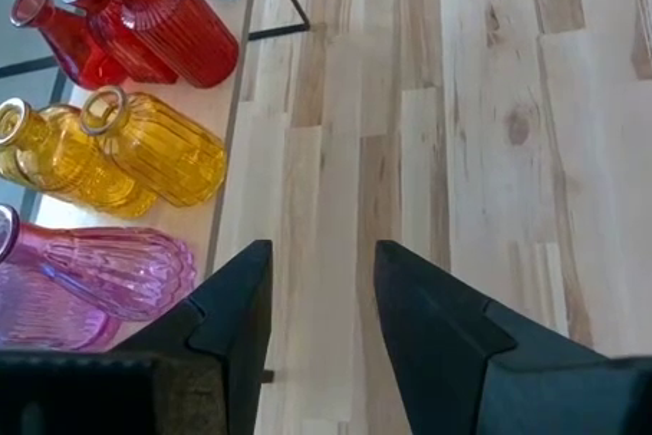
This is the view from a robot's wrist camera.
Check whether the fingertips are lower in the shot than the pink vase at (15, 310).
no
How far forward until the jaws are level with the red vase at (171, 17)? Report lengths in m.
0.264 m
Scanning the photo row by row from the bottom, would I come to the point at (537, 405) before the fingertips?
yes
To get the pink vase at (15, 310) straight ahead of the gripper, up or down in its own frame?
down
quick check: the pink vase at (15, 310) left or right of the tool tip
left
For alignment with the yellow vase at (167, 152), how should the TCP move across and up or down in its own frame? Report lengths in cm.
9.3 cm to the left, then 3.5 cm down
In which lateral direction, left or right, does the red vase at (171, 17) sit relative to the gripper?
left
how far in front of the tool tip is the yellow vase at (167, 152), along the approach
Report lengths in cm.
20.8 cm
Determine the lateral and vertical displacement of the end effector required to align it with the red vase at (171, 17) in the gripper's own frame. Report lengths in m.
0.096 m to the left, then 0.051 m up
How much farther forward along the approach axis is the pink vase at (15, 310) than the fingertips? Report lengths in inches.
5.8 in
